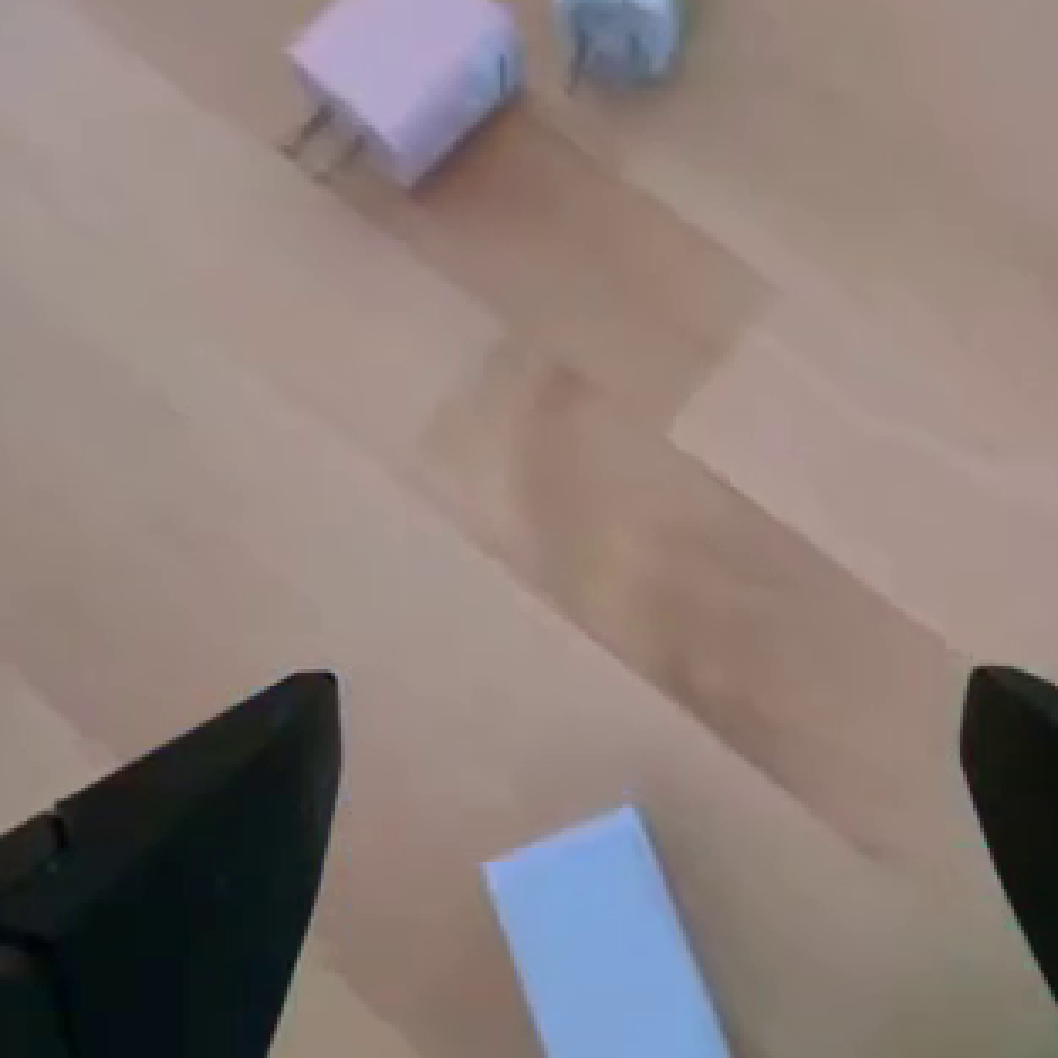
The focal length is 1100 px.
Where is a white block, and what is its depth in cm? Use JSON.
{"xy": [610, 975], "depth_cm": 22.0}
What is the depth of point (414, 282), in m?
0.28
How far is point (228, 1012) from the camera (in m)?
0.08
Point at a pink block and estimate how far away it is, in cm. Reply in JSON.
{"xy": [407, 69], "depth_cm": 26.1}
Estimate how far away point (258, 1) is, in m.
0.30
